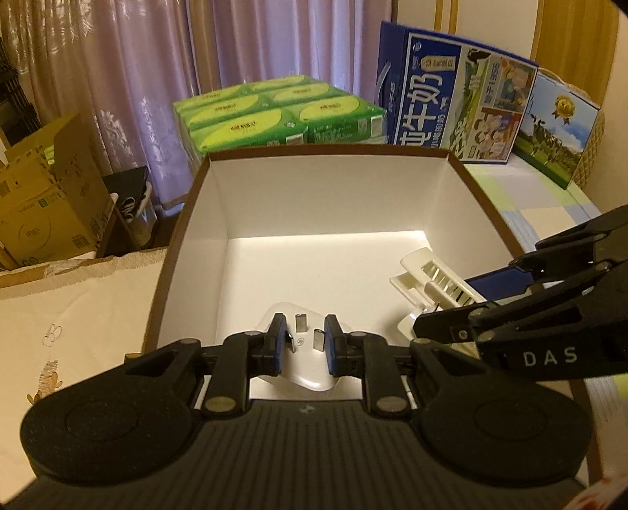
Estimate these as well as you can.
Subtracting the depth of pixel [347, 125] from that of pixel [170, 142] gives 0.927m.
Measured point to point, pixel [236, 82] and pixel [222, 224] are 1.111m apart.
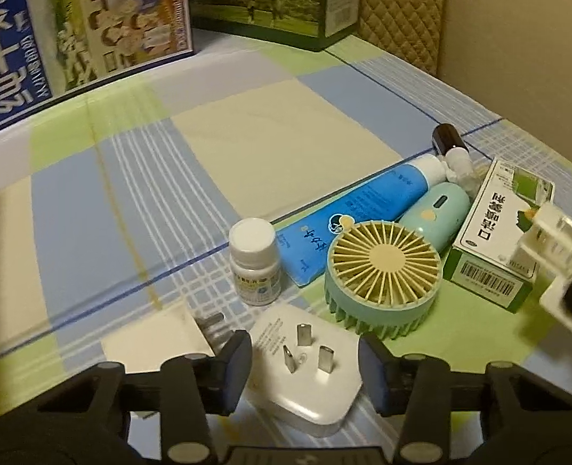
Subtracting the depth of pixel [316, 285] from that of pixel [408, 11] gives 0.480m.
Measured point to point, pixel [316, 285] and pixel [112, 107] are 0.300m apart.
